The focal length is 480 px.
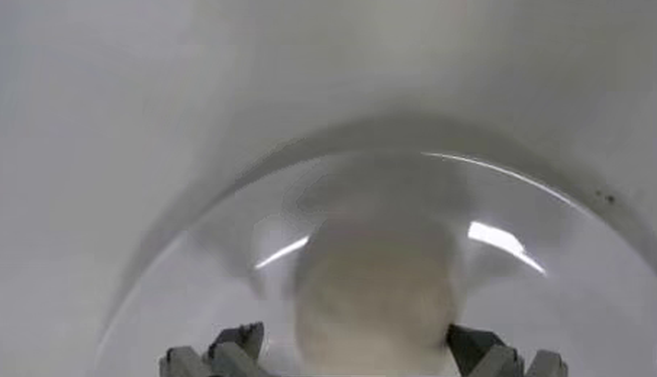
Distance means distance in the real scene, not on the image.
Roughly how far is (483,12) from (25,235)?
10.95 inches

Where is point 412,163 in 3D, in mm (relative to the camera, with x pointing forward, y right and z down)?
(234, 41, -12)

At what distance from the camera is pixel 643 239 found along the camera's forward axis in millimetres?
250

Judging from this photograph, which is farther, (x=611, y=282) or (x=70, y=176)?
(x=70, y=176)

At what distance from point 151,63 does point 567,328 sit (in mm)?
264

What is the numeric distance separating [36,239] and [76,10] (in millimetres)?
128

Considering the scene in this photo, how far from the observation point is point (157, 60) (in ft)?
0.87

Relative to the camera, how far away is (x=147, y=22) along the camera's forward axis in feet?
0.88

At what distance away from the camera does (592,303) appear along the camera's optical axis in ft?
0.78

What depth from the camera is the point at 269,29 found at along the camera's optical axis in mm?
266

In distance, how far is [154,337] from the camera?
0.762ft

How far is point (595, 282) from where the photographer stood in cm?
23.5

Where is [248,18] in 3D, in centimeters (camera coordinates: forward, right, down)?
(26.7, -4.4, -9.3)

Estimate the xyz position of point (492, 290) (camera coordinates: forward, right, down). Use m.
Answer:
(0.244, 0.086, 0.054)

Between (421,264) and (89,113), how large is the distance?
7.78 inches

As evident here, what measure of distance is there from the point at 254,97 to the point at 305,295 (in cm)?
11.0

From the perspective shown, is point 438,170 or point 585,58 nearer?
point 438,170

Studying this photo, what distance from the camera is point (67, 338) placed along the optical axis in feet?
0.83

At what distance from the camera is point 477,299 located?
9.63 inches

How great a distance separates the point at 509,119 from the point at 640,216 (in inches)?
3.43

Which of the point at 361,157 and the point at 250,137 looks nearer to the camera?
the point at 361,157
